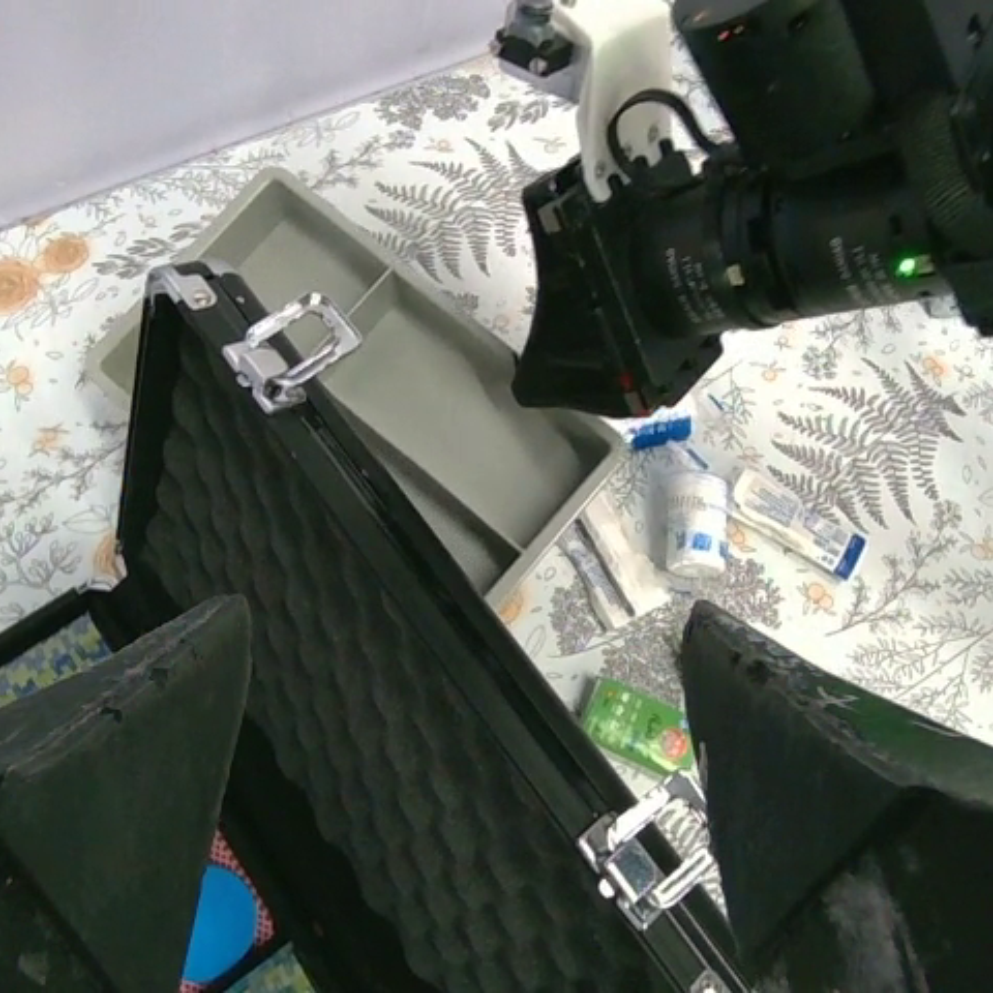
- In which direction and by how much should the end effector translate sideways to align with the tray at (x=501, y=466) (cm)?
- 1.8 cm right
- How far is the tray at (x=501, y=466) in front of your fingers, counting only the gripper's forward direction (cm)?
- About 24.6 cm
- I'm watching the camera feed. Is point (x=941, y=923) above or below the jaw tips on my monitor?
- Below
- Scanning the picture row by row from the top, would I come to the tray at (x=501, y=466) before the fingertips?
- Yes
